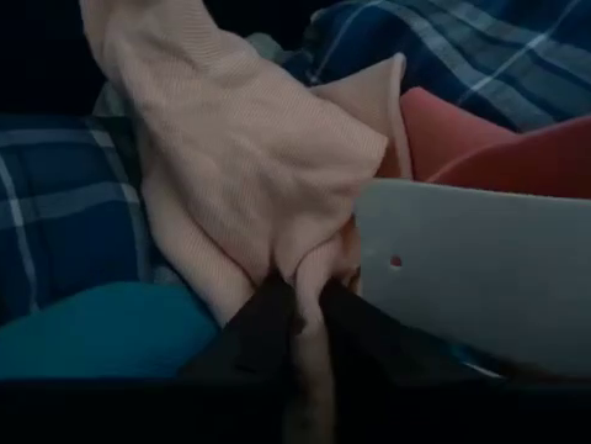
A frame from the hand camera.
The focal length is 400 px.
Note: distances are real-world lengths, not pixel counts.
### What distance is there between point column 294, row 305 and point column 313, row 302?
0.4 cm

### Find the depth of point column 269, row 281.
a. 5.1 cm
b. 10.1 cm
b

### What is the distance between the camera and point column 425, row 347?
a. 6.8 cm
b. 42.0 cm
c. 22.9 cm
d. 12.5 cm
a

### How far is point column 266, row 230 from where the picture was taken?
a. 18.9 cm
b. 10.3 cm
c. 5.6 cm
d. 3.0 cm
b

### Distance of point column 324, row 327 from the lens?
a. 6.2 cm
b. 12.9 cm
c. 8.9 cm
c

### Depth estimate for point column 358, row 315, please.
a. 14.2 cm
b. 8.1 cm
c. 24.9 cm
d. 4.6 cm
b

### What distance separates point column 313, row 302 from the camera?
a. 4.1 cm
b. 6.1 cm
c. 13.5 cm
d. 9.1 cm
d

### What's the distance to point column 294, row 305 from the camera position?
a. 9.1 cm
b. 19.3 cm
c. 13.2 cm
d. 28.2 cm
a

